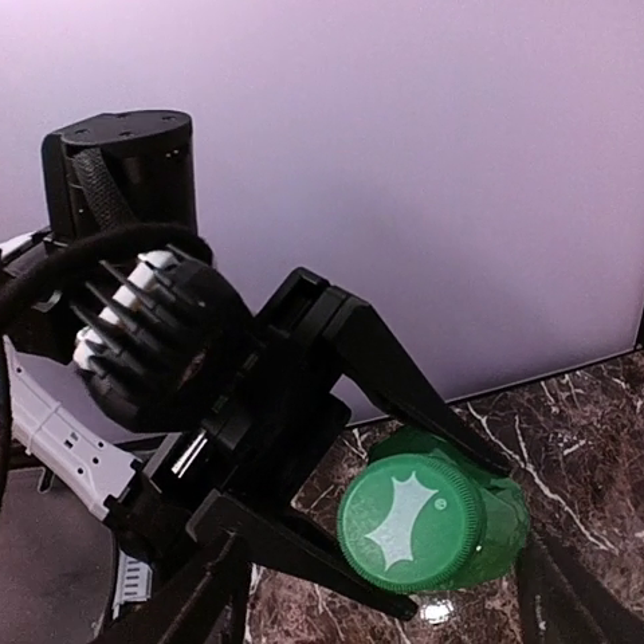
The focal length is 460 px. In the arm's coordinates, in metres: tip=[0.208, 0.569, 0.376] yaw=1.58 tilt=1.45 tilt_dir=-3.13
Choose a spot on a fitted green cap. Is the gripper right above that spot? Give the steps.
Fitted green cap: pixel (412, 513)
Going straight down, the gripper lands at: (385, 556)
Error right in the image ≈ 0.007 m
Error up in the image ≈ 0.001 m
Image right, in the arm's axes = (cos(yaw), sin(yaw)) = (cos(1.58), sin(1.58)) = (-0.009, 1.000)
Image up, in the arm's axes = (-sin(yaw), cos(yaw)) = (-1.000, -0.009)
Move = error right × image right + error up × image up = 0.007 × (-0.009, 1.000) + 0.001 × (-1.000, -0.009) = (-0.001, 0.007) m
New position = tip + move = (0.208, 0.569) + (-0.001, 0.007) = (0.207, 0.576) m
Length of the move = √((-0.001)² + 0.007²) = 0.007 m
Lined up (within 0.02 m)? 0.007 < 0.02, so yes
